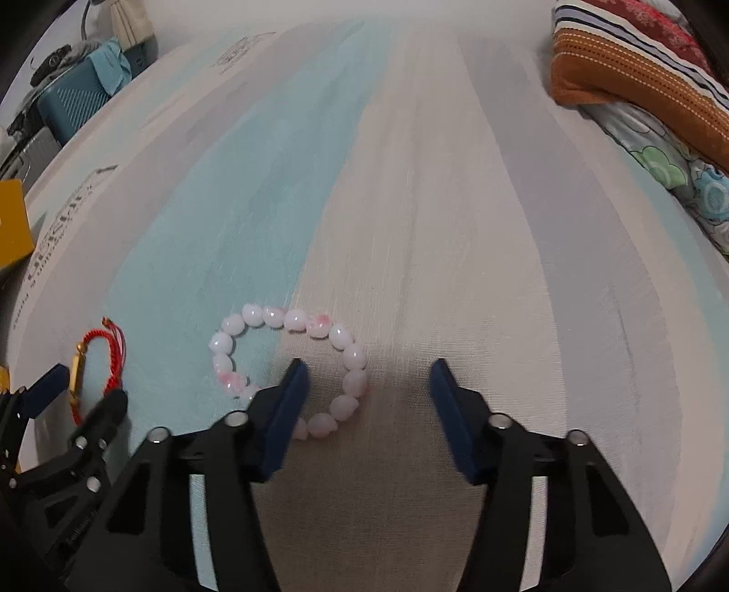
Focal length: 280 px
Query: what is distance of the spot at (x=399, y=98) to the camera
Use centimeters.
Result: I'd estimate 27.6 centimeters.
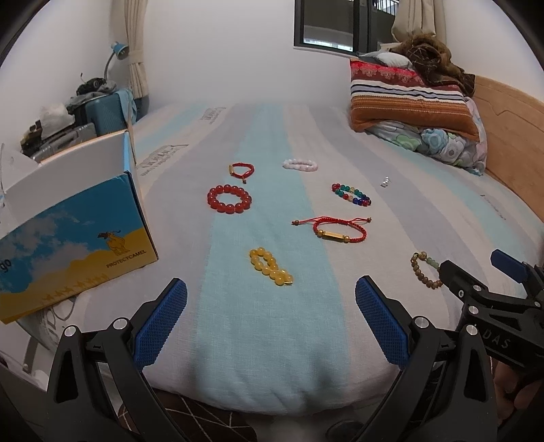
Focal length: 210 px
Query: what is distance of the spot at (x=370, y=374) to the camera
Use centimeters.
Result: I'd estimate 13.6 centimeters.
